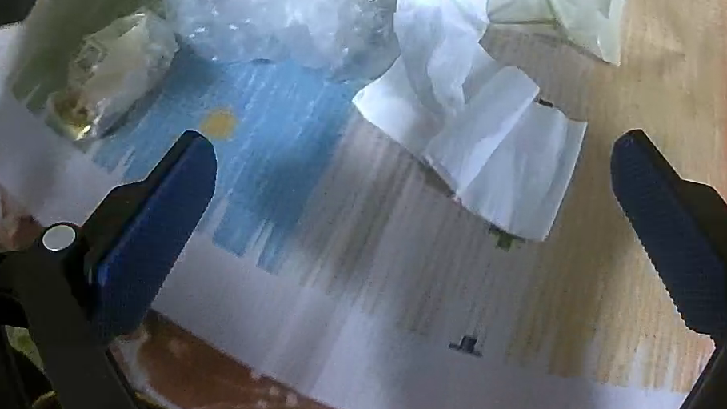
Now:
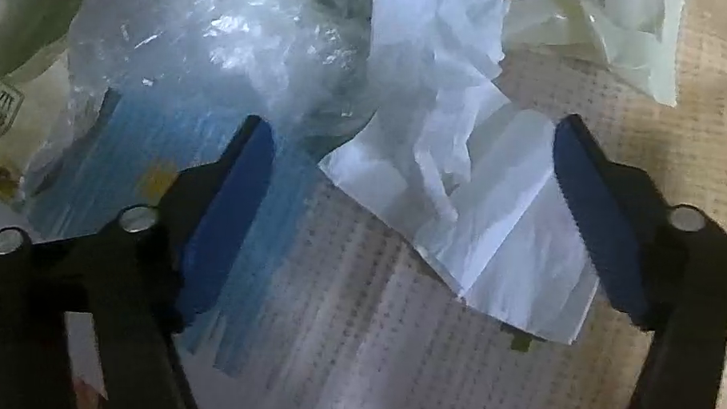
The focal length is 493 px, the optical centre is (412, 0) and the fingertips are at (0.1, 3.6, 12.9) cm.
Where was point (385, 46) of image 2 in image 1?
[406, 11]
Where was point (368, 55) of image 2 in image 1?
[394, 17]
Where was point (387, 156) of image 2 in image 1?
[403, 95]
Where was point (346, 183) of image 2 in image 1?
[372, 115]
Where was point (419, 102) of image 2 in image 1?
[429, 53]
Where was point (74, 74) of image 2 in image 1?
[152, 35]
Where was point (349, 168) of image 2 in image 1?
[374, 103]
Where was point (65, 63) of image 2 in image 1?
[145, 26]
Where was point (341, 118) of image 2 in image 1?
[373, 61]
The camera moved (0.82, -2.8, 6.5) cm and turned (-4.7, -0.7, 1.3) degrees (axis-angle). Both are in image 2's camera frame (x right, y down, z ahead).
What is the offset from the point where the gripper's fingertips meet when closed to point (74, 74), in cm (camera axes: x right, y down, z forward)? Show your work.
Match in image 1: (152, 35)
Lens distortion: too large to triangulate
Depth ≈ 16.0 cm
Right of the camera ≈ -13.4 cm
Down from the camera ≈ 3.0 cm
From the fingertips = (right, down, depth) - fingertips = (-13.4, 3.0, 16.0) - (0.1, 3.6, 12.9) = (-13.5, -0.6, 3.1) cm
Would the fingertips close on that exact spot? no
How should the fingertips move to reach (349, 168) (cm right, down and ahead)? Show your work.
Match in image 1: (374, 103)
Lens distortion: small
Corrected for the turn = (374, 103) rotated by (4.7, 0.7, -1.3) degrees = (382, 62)
Disparity in y = 62 - 168 = -106 px
Pixels from centre = 62 - 0 = 62 px
Depth = (focal length * move down - pixels from centre * move ahead) / disparity = (493 * (-2.8) - 62 * 6.5) / (-106) = (-1380.4 - 403) / (-106) = -1783.4 / (-106) = 16.8 cm
Right of the camera ≈ -2.3 cm
Down from the camera ≈ 6.0 cm
From the fingertips = (right, down, depth) - fingertips = (-2.3, 6.0, 16.8) - (0.1, 3.6, 12.9) = (-2.4, 2.4, 3.9) cm
Would the fingertips close on that exact spot? no
